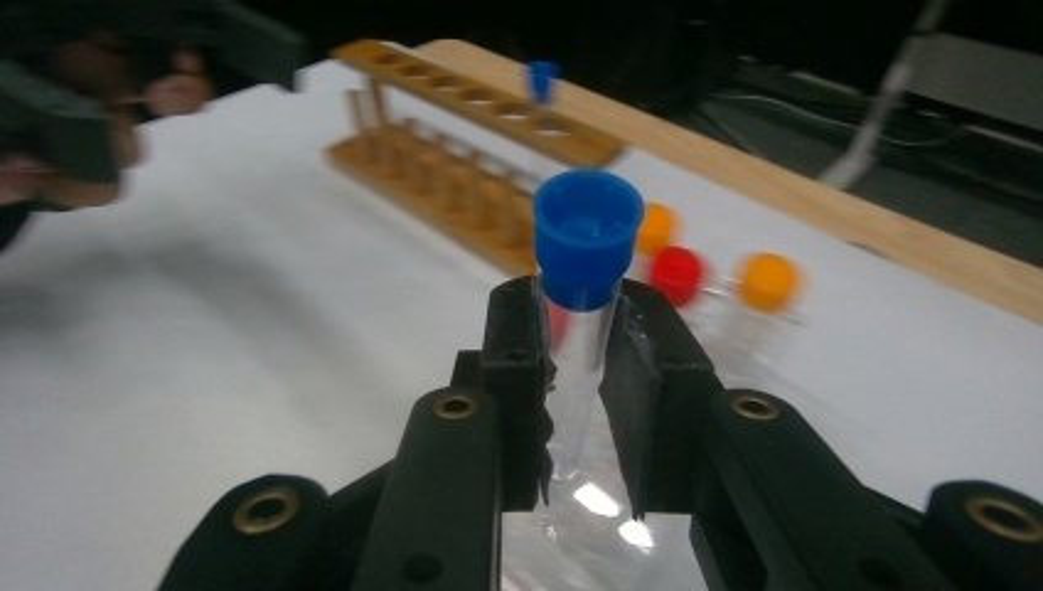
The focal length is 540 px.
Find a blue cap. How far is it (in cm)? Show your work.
Location: (589, 205)
Opposite edges: (537, 240), (633, 240)
Apparent size = 633 - 537 = 96 px
Real size ≈ 1.2 cm
Depth = focal length · real size / apparent size = 540 · 1.2 / 96 = 6.8 cm
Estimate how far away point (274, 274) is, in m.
0.354
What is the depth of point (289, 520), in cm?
5.6
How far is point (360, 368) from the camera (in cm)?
30.3
